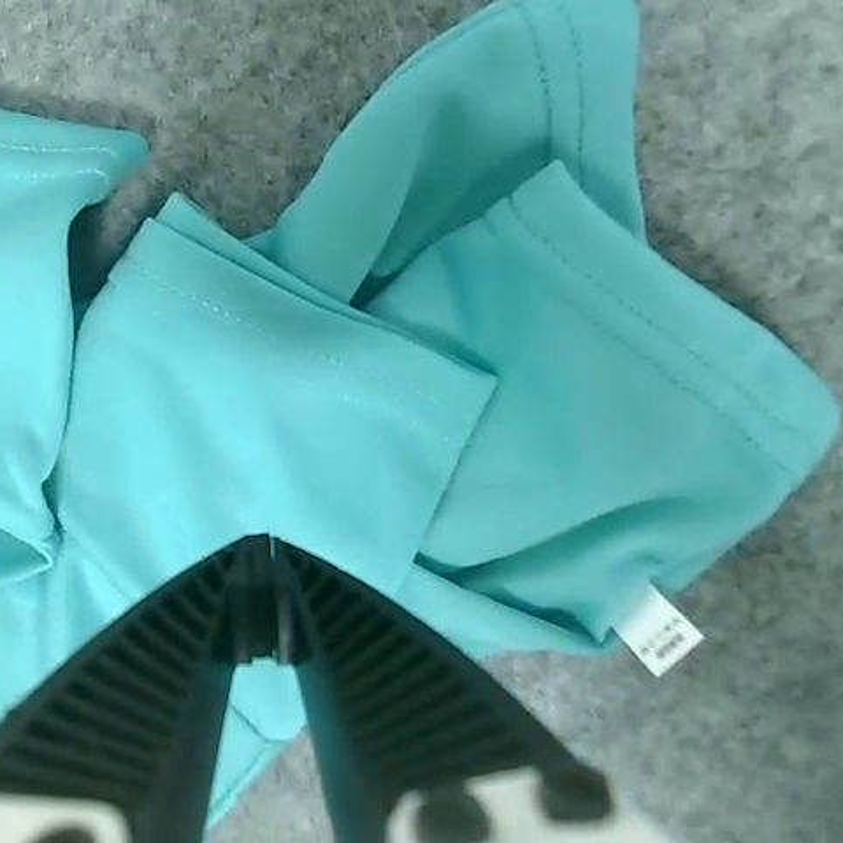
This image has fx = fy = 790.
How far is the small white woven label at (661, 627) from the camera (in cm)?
17.4
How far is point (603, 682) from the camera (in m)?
0.195
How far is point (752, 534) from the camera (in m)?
0.182
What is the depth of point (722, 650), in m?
0.189
